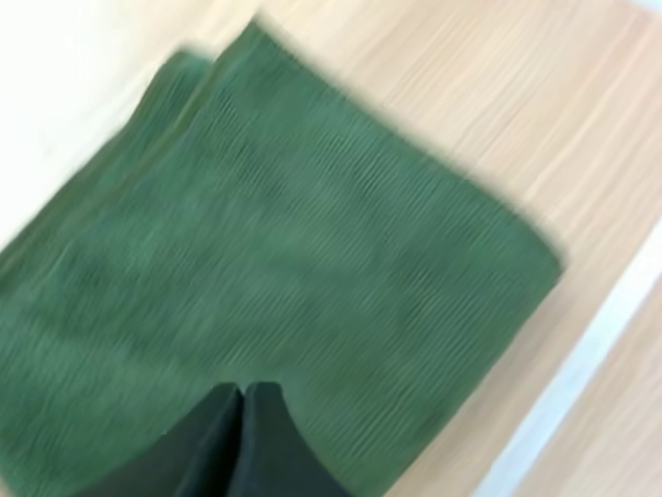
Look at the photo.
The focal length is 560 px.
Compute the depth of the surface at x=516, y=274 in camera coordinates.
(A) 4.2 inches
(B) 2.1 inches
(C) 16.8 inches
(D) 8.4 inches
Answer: D
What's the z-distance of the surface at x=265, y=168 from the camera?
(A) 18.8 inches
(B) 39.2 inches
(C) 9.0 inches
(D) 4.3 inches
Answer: C
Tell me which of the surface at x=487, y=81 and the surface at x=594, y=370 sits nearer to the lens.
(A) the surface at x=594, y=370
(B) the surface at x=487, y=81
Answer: A
